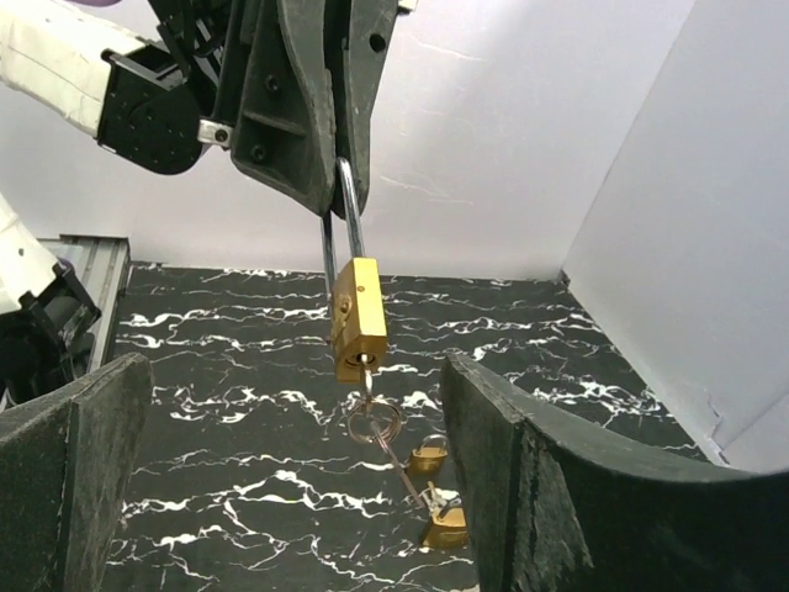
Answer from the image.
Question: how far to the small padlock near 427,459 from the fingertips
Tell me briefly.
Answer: Close to 429 millimetres.

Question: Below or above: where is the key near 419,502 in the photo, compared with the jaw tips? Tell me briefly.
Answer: The key near 419,502 appears below the jaw tips in the photo.

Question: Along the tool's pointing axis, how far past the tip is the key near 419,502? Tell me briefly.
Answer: 103 millimetres along the approach axis.

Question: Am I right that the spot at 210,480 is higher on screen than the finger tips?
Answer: No.

